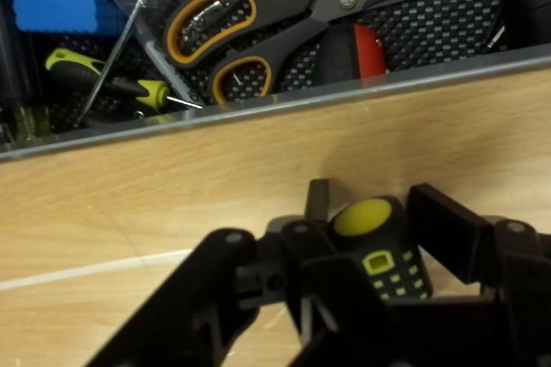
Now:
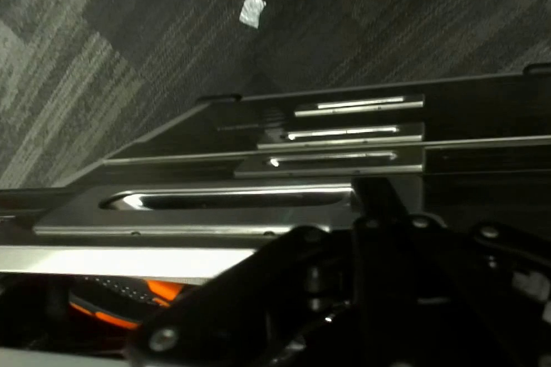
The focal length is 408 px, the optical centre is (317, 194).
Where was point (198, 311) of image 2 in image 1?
on the gripper
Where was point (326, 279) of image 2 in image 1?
on the gripper
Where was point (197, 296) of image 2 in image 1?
on the gripper
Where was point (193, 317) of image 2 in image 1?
on the gripper
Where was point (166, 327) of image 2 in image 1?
on the gripper
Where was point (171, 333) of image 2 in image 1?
on the gripper
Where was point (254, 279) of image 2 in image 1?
on the gripper
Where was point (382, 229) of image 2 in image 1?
on the gripper
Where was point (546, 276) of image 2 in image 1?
on the gripper
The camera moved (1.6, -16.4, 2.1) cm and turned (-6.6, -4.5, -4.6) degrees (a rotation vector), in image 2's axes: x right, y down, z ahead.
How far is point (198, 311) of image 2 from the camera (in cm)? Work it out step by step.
In image 1: it moves with the camera, so can't triangulate
Estimated depth ≈ 8.3 cm
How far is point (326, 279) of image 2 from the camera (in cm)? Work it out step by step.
In image 1: it moves with the camera, so can't triangulate
Estimated depth ≈ 11.8 cm
